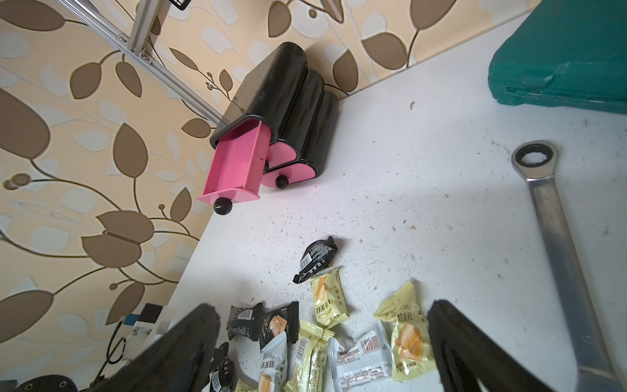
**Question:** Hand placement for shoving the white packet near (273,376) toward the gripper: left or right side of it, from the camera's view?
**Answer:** Left

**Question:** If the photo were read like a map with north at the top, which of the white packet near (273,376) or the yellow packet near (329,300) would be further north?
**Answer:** The yellow packet

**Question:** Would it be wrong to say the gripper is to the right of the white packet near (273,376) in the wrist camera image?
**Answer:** No

